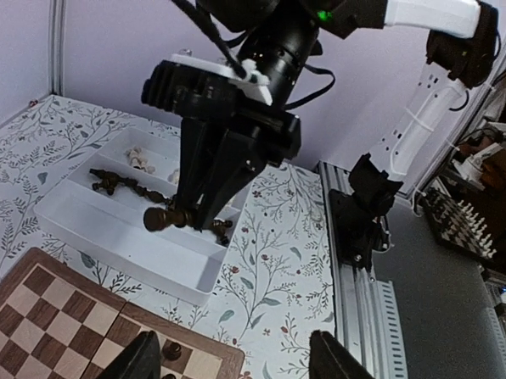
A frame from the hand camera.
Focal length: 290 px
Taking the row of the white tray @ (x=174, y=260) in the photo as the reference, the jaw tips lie below it.
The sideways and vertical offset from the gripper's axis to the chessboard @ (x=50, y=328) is 19.0 centimeters left and 13.7 centimeters down.
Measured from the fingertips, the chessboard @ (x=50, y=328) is 25.3 centimeters away.
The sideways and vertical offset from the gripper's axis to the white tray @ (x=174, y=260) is 8.0 centimeters left and 14.9 centimeters down.
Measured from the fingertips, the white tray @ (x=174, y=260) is 29.6 centimeters away.
